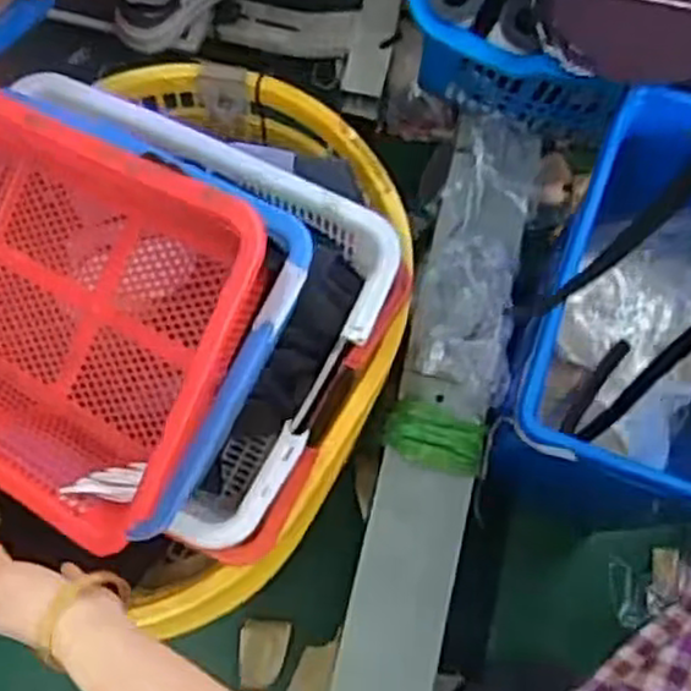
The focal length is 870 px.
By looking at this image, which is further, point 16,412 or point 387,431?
point 387,431

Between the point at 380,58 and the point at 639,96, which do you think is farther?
the point at 380,58

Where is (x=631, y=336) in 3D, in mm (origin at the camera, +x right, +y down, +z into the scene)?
(342, -10, 1079)

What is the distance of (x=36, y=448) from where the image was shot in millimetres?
738

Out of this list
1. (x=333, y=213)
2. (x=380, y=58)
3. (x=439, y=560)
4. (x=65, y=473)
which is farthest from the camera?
(x=380, y=58)

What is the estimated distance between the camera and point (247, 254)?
656 mm

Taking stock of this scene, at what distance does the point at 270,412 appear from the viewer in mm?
860

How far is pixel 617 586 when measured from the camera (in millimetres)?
1165

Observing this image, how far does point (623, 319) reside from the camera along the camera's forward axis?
1.090 m

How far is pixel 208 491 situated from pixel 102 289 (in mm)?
229

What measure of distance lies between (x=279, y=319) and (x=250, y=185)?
0.677 feet

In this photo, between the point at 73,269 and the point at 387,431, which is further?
the point at 387,431

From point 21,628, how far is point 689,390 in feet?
2.737

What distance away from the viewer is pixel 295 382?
851mm

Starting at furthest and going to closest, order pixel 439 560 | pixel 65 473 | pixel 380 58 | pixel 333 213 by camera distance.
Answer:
pixel 380 58 > pixel 439 560 > pixel 333 213 > pixel 65 473

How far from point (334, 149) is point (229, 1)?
0.502 m

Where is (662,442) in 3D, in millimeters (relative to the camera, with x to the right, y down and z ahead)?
(382, 117, 1092)

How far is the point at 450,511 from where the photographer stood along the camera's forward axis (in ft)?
3.114

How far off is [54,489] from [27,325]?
21.1 centimetres

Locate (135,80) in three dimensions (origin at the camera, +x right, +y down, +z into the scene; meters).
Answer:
(-0.229, -0.288, 0.929)

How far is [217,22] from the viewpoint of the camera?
52.55 inches

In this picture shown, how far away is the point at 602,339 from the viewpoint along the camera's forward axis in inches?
42.73

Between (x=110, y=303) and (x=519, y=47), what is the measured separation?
19.12 inches
